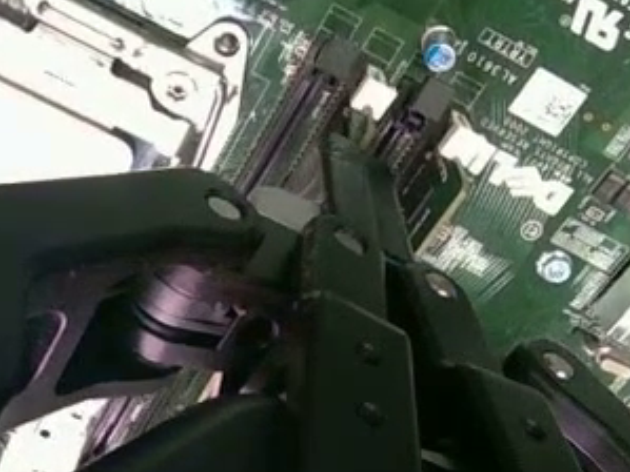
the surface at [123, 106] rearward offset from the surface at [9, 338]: 100 mm
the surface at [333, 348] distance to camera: 95 mm
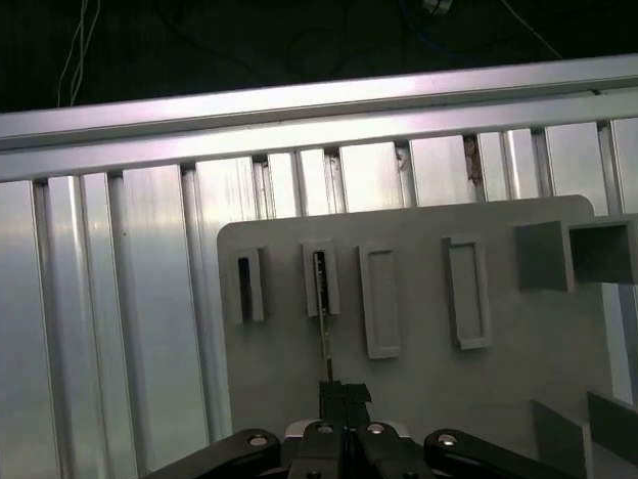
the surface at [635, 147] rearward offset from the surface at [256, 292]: 45 mm
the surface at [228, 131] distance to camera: 225 mm
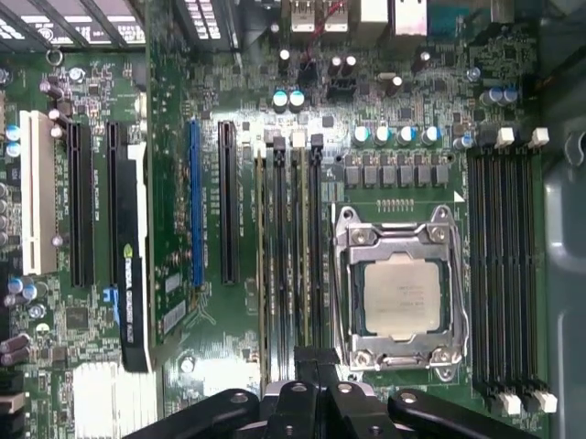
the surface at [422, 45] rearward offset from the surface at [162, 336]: 70 mm
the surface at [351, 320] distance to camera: 205 mm
